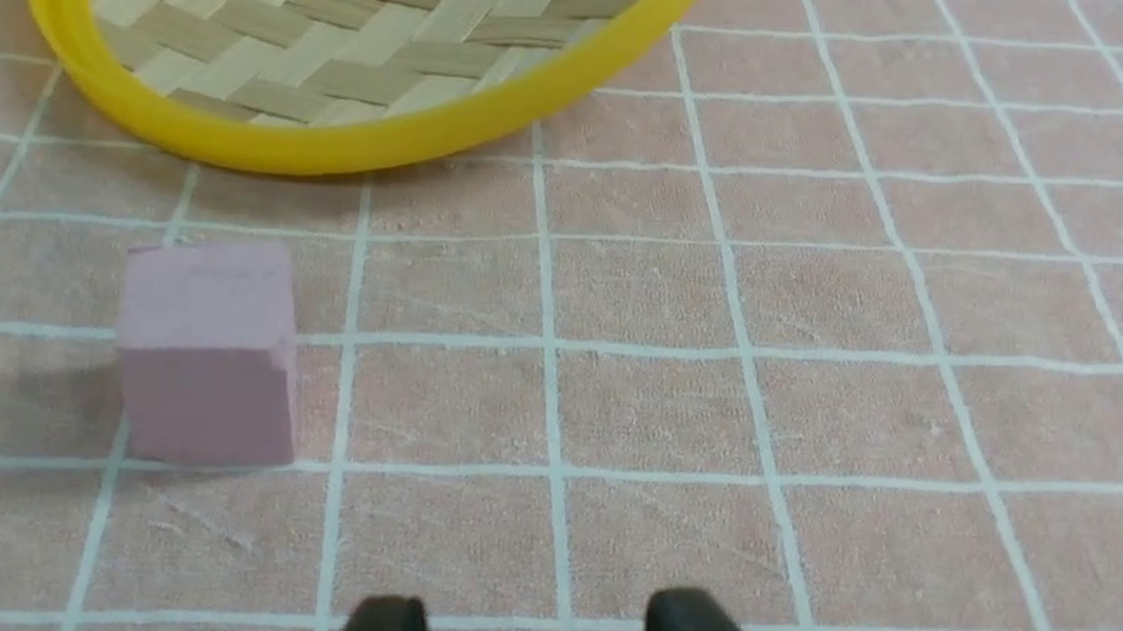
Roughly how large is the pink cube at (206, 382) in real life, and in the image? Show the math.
Actual span ≈ 4.8 cm
Edges: (206, 244), (206, 464)
Span in the image = 464 − 244 = 220 px
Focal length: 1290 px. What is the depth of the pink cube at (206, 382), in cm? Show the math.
Depth = focal length × actual span / span in the image = 1290 × 4.8 / 220 = 28.1 cm
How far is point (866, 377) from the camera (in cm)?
31.0
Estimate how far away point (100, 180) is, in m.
0.354
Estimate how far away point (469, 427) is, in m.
0.294
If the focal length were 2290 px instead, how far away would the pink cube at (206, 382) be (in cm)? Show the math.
Depth = focal length × actual span / span in the image = 2290 × 4.8 / 220 = 50.0 cm
